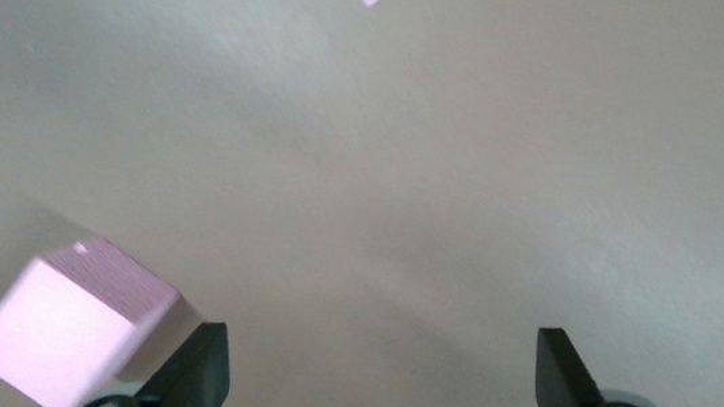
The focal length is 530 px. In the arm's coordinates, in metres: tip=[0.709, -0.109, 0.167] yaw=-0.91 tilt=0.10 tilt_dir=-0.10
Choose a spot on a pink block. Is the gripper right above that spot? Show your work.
Pink block: at (82, 307)
Spot straight below the gripper: (382, 251)
Offset right in the picture: about -0.156 m
Offset up in the picture: about -0.015 m
Picture right, in the arm's axes = (cos(yaw), sin(yaw)) = (cos(-0.91), sin(-0.91)) = (0.614, -0.790)
Picture up, in the arm's axes = (-sin(yaw), cos(yaw)) = (0.790, 0.614)
Move = offset right * picture right + offset up * picture up = -0.156 * (0.614, -0.790) + (-0.015) * (0.790, 0.614) = (-0.108, 0.114) m
Goal = tip + move = (0.709, -0.109) + (-0.108, 0.114) = (0.601, 0.005) m
Length of the move = sqrt((-0.108)^2 + 0.114^2) = 0.157 m
Lined up (within 0.02 m)? 0.157 >= 0.02, so no
